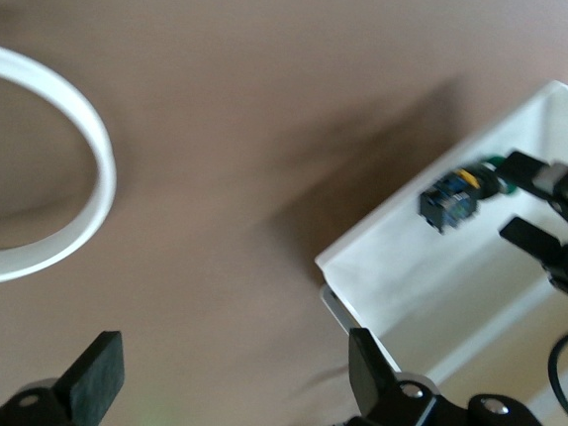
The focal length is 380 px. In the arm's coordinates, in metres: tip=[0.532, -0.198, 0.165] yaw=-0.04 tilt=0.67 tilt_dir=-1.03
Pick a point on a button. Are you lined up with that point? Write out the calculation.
Button: pixel (452, 198)
Going straight down, the gripper lands at: (156, 151)
Offset right in the image ≈ 0.225 m
Offset up in the image ≈ -0.053 m
Image right, in the arm's axes = (cos(yaw), sin(yaw)) = (cos(-0.04), sin(-0.04)) = (0.999, -0.040)
Image up, in the arm's axes = (-sin(yaw), cos(yaw)) = (0.040, 0.999)
Move = offset right × image right + offset up × image up = 0.225 × (0.999, -0.040) + (-0.053) × (0.040, 0.999) = (0.223, -0.062) m
Target = tip + move = (0.532, -0.198) + (0.223, -0.062) = (0.755, -0.260) m
Length of the move = √(0.223² + (-0.062)²) = 0.231 m
Lined up (within 0.02 m)? 0.231 ≥ 0.02, so no
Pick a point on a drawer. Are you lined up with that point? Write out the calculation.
Drawer: pixel (417, 277)
Going straight down, the gripper lands at: (156, 151)
Offset right in the image ≈ 0.250 m
Offset up in the image ≈ -0.193 m
Image right, in the arm's axes = (cos(yaw), sin(yaw)) = (cos(-0.04), sin(-0.04)) = (0.999, -0.040)
Image up, in the arm's axes = (-sin(yaw), cos(yaw)) = (0.040, 0.999)
Move = offset right × image right + offset up × image up = 0.250 × (0.999, -0.040) + (-0.193) × (0.040, 0.999) = (0.242, -0.203) m
Target = tip + move = (0.532, -0.198) + (0.242, -0.203) = (0.774, -0.401) m
Length of the move = √(0.242² + (-0.203)²) = 0.316 m
Lined up (within 0.02 m)? 0.316 ≥ 0.02, so no
